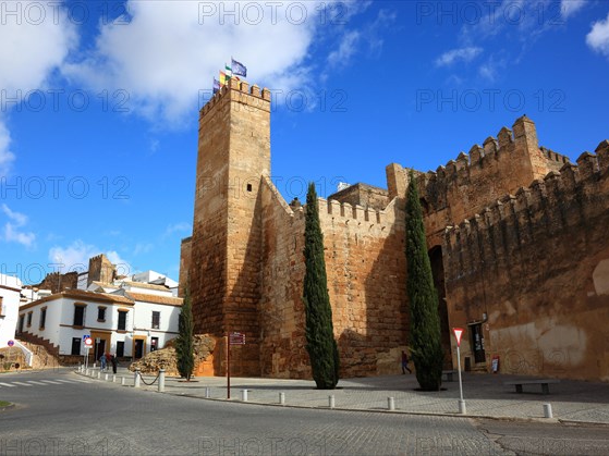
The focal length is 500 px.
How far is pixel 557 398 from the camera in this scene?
435 inches

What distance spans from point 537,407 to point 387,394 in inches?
179

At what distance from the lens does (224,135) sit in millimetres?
25551

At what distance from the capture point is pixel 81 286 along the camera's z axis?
53.2m

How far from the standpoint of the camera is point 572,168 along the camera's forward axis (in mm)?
14344

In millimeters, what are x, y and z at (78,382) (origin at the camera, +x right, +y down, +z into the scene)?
(-8793, 6031, 19431)

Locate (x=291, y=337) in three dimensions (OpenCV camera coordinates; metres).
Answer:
(-0.55, 4.59, 20.80)

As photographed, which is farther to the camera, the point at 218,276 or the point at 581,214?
the point at 218,276

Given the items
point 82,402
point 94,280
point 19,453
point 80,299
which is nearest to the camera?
point 19,453

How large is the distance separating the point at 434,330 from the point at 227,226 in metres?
12.2

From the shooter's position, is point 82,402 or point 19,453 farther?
point 82,402

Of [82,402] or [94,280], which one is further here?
[94,280]

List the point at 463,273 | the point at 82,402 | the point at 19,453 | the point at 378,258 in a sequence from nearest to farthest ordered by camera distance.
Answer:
the point at 19,453
the point at 82,402
the point at 463,273
the point at 378,258

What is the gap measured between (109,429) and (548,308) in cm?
1232

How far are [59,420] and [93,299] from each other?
28.8 metres

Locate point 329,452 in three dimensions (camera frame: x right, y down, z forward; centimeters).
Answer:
(31, 278, 616)

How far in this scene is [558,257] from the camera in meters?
14.6

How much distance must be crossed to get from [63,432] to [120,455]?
2.36m

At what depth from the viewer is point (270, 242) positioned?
23814 millimetres

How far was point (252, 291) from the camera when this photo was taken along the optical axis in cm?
2374

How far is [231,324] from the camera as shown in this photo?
74.0ft

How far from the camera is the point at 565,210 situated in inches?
569

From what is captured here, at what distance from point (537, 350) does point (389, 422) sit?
824 cm
